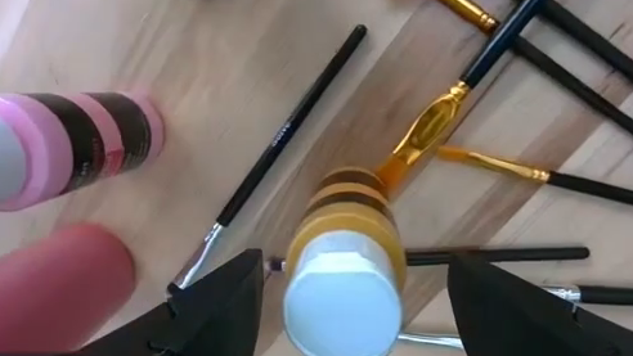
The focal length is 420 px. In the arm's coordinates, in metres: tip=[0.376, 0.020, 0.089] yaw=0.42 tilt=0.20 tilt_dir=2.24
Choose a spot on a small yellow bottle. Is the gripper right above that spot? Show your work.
Small yellow bottle: pixel (342, 273)
Spot straight below the gripper: (357, 277)
Error right in the picture ~ -0.004 m
Error up in the picture ~ 0.007 m
Picture right, in the arm's axes = (cos(yaw), sin(yaw)) = (cos(0.42), sin(0.42)) = (0.913, 0.408)
Picture up, in the arm's axes = (-sin(yaw), cos(yaw)) = (-0.408, 0.913)
Move = error right * picture right + error up * picture up = -0.004 * (0.913, 0.408) + 0.007 * (-0.408, 0.913) = (-0.007, 0.005) m
New position = tip + move = (0.376, 0.020) + (-0.007, 0.005) = (0.369, 0.025) m
Distance to move = sqrt((-0.007)**2 + 0.005**2) = 0.009 m
Lined up (within 0.02 m)? 0.009 < 0.02, so yes
